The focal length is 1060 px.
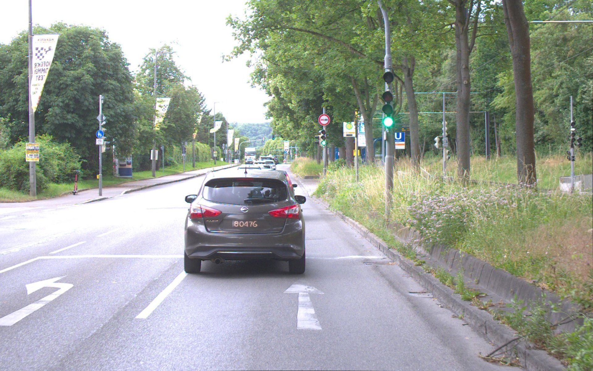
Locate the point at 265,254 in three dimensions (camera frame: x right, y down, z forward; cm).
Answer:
(-40, 98, 1445)

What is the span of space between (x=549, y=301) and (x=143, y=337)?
3.71 m

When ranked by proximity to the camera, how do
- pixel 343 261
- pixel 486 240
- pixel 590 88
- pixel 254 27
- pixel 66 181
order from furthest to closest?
pixel 590 88, pixel 66 181, pixel 254 27, pixel 343 261, pixel 486 240

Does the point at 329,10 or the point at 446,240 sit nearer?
the point at 446,240

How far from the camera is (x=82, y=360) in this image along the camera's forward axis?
846 cm

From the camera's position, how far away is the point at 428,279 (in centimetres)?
1411

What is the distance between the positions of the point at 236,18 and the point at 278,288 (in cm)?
2195

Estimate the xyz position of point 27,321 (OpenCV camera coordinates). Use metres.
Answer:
(-2.70, 1.40, 10.69)

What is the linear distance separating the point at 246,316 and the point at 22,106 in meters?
55.8

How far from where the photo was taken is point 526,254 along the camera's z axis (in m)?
11.8

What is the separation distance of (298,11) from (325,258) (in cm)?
1716

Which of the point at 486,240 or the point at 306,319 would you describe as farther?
the point at 486,240

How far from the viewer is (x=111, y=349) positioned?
8.95 metres

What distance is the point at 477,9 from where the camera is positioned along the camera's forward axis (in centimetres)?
2612

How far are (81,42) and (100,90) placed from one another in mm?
3119

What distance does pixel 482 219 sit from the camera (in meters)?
14.4

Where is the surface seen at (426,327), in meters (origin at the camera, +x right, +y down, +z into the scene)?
(1.30, 1.42, 10.38)

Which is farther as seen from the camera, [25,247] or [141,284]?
[25,247]

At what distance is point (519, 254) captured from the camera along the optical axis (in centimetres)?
1163

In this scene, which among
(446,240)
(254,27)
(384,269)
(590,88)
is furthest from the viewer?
(590,88)

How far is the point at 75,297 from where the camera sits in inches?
500

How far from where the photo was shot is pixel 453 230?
49.9ft

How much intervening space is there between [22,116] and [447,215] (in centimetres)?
5388
